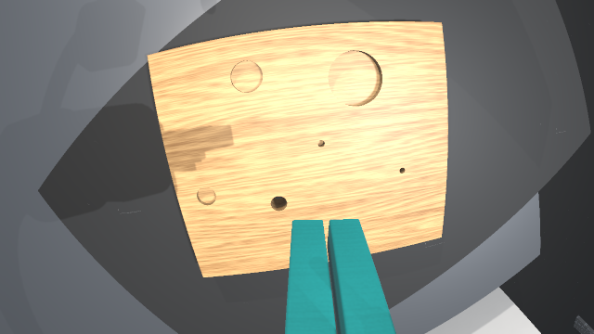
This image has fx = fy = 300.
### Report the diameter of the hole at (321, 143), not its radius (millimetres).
~5 mm

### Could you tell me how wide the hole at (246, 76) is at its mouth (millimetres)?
~21 mm

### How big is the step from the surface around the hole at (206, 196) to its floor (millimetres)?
~4 mm

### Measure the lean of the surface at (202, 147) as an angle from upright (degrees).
~90 degrees

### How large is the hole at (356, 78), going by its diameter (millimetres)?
~38 mm

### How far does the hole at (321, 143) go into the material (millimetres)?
~6 mm

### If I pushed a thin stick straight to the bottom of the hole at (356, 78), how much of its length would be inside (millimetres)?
~6 mm

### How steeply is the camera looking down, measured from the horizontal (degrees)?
~72 degrees

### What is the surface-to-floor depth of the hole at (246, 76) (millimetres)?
~4 mm

